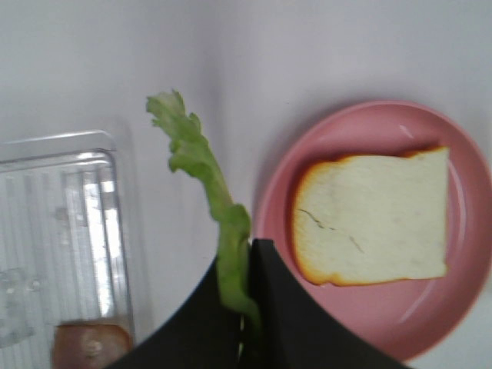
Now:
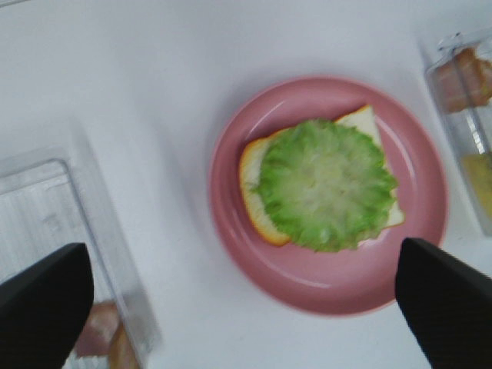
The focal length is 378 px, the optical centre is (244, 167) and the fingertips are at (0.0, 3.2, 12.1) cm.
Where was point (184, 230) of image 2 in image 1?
[215, 246]
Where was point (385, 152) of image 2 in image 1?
[447, 201]
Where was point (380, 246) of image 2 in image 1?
[414, 295]
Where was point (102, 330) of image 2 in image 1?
[96, 354]
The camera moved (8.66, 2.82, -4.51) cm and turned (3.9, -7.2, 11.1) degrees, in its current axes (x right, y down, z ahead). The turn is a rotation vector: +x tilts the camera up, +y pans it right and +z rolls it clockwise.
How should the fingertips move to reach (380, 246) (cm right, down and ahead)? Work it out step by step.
Match in image 1: (414, 295)
Lens distortion: small
Without the rotation = (414, 295) rotated by (-3.9, 7.2, -11.1) degrees = (507, 291)
Shift in x = 507 - 380 = 127 px
Pixels from centre = 507 - 244 = 263 px
Depth = (focal length * move right - pixels from centre * move ahead) / shift = (378 * 8.66 - 263 * (-4.51)) / 127 = (3273.48 - (-1186.13)) / 127 = 4459.61 / 127 = 35.1 cm
Right of the camera = (x - centre x) * depth / focal length = (380 - 244) * 35.1 / 378 = 12.6 cm
Down from the camera = (y - centre y) * depth / focal length = (246 - 167) * 35.1 / 378 = 7.3 cm
Offset = (right, down, depth) - fingertips = (12.6, 7.3, 35.1) - (0.0, 3.2, 12.1) = (12.6, 4.1, 23.0) cm
If I closed now, would that point be between the fingertips? no
